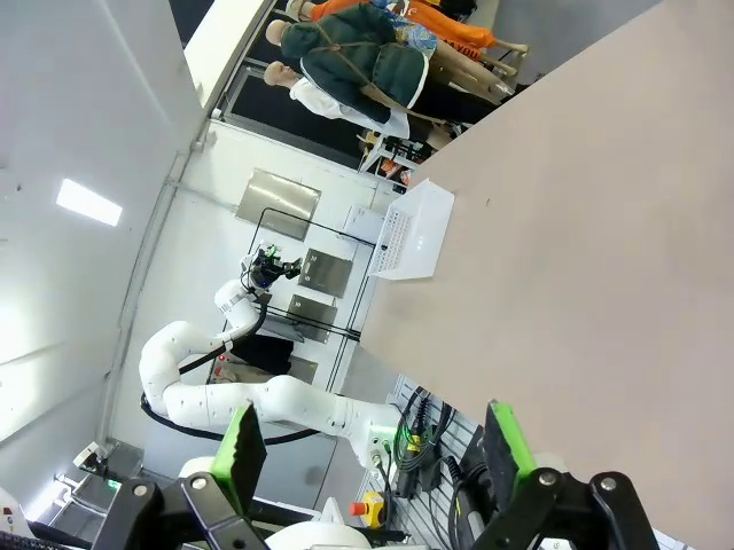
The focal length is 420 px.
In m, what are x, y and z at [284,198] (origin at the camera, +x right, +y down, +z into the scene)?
(-0.900, -1.003, 4.397)

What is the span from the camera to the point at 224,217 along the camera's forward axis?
13.981 ft

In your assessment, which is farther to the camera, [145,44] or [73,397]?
[73,397]

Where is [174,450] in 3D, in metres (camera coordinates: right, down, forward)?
(-1.969, 1.632, 3.729)

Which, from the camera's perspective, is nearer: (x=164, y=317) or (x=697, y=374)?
(x=697, y=374)

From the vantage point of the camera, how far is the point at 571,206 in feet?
1.610

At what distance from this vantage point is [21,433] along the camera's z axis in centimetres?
206.0

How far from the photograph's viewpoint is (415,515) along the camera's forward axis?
0.859 m

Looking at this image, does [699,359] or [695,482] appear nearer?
[695,482]

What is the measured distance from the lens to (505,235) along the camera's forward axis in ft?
2.097

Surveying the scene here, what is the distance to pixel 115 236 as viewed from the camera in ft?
9.912

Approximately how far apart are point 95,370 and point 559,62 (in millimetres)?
4495

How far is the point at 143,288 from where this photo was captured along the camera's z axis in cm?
407.7

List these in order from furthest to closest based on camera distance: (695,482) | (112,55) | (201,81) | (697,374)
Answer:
(201,81) → (112,55) → (697,374) → (695,482)

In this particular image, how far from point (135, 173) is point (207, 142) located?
1.404 m

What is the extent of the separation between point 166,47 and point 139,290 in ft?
8.343

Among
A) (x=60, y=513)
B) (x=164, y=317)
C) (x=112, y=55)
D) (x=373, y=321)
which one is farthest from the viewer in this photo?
(x=164, y=317)

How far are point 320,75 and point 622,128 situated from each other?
1877mm

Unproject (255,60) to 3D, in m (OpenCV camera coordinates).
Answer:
(-1.325, -2.717, 4.260)

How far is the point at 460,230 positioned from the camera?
2.668 ft

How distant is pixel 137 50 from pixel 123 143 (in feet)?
2.349

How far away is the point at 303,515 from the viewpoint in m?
0.975

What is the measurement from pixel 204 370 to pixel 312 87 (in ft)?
9.759
